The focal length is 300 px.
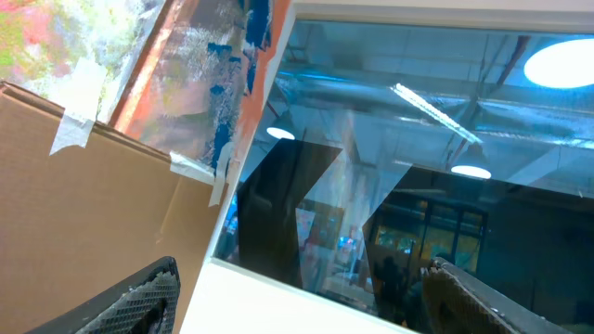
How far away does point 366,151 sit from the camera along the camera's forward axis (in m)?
0.886

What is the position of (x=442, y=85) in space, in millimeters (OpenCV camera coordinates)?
(423, -242, 886)

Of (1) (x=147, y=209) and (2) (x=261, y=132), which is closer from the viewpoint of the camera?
(1) (x=147, y=209)

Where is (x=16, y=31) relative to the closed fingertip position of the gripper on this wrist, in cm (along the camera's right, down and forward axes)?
(-37.2, -21.3, 29.9)

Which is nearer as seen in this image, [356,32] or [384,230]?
[384,230]

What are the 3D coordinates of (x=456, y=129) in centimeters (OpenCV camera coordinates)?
(44.0, -10.7, 84.0)

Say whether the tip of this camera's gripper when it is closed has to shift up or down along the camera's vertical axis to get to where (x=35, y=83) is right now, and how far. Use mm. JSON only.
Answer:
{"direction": "up", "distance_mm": 153}

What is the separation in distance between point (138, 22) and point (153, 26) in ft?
0.109

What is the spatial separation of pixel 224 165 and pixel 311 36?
0.552 m

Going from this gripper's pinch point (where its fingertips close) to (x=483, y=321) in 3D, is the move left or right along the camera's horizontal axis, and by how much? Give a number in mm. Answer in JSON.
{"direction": "right", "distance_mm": 41}

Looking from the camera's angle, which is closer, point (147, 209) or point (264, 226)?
point (147, 209)

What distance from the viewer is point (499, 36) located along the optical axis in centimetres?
88.9

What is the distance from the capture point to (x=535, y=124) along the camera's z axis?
31.27 inches

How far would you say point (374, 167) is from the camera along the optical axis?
2.848 ft

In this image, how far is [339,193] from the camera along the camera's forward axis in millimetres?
875

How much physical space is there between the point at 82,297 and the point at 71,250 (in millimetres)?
102

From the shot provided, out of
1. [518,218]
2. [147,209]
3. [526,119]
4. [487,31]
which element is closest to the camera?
[147,209]

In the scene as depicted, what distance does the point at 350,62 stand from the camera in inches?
38.86

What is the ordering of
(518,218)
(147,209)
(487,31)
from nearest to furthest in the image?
(147,209)
(518,218)
(487,31)

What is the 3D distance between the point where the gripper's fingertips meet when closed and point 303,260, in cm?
79.4

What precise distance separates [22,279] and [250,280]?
0.518 metres

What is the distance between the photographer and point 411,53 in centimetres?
94.3

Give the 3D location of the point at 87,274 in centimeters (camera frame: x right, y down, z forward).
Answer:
(-38.7, 19.5, 54.5)

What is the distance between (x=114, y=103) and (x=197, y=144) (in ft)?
0.792

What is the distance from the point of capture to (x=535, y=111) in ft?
2.634

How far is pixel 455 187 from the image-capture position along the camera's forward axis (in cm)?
79.7

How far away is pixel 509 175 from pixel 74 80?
0.960m
